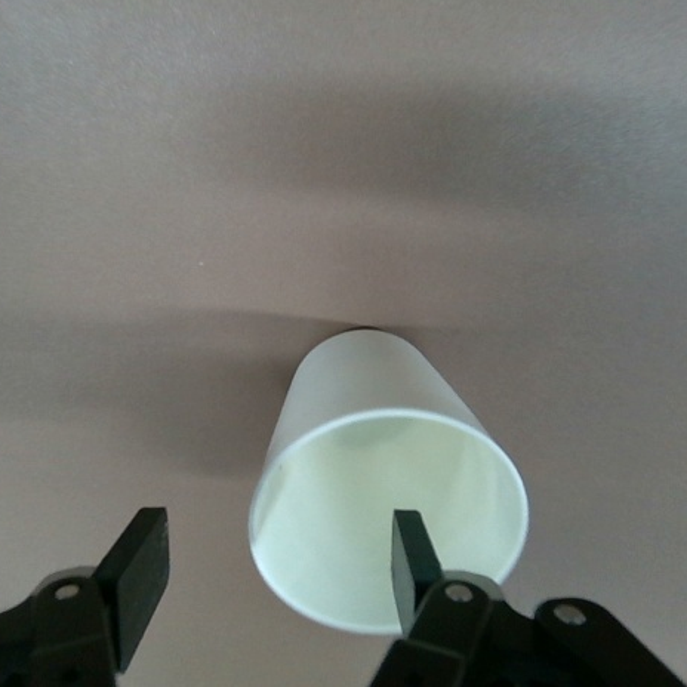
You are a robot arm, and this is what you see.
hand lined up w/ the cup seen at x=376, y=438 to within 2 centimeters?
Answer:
no
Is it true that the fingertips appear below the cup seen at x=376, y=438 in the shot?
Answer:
yes
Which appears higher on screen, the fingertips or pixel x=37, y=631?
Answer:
the fingertips
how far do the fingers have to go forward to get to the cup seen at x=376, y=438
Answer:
69 millimeters
